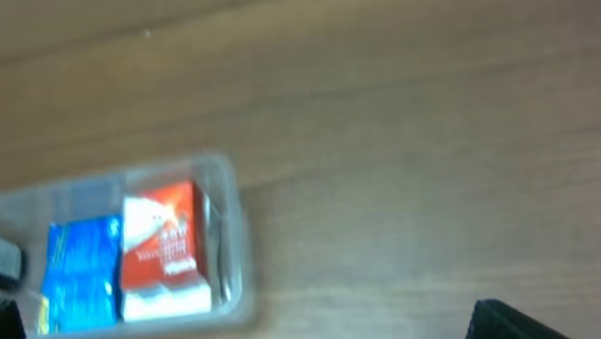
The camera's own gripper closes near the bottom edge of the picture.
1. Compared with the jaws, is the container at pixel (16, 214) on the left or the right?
From what I can see, left.
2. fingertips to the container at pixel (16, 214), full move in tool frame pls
Shift 22.2 centimetres left, 17.5 centimetres down and 32.2 centimetres forward.
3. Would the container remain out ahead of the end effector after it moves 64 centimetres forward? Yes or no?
No.
